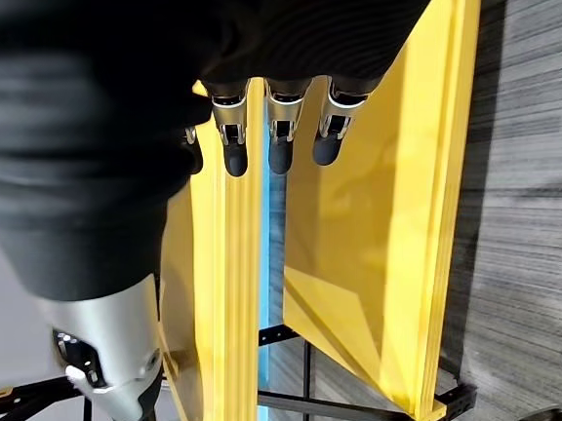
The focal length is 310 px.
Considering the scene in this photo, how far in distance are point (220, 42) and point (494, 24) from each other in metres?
0.64

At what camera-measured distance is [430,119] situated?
43.4cm

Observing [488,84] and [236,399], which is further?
[488,84]

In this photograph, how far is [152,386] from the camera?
83 mm

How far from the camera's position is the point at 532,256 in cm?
49.7

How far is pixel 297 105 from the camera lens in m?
0.14

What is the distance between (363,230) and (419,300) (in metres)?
0.14

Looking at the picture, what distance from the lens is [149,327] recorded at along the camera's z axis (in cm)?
7.5

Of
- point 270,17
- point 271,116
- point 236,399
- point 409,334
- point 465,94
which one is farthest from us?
point 409,334

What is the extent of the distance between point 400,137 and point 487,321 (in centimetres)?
35.6

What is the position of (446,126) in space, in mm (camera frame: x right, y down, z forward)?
(219, -111, 427)

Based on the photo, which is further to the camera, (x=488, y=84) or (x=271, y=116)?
(x=488, y=84)

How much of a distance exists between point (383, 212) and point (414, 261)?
0.287ft

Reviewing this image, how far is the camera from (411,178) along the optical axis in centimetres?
46.1

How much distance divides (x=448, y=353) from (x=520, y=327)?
140mm

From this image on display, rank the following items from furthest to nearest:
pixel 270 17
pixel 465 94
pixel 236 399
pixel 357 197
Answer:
pixel 357 197, pixel 465 94, pixel 236 399, pixel 270 17

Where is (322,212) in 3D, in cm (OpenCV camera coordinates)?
(8.4, 0.5, 63.3)

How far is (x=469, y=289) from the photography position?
567 mm

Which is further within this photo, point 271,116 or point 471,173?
point 471,173

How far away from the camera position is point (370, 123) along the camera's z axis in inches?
20.37

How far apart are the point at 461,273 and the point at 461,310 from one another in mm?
69

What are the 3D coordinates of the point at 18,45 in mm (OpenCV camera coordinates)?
(-35, -22, 39)

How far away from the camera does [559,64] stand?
1.510 feet
